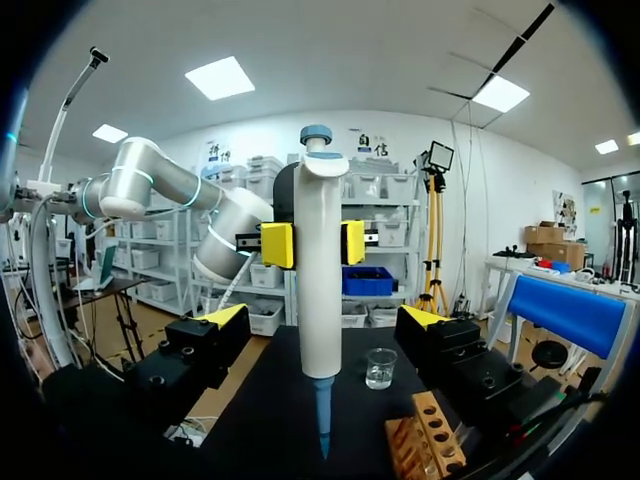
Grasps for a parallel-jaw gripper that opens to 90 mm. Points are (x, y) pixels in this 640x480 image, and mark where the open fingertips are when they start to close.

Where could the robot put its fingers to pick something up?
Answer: [[361, 364], [399, 367]]

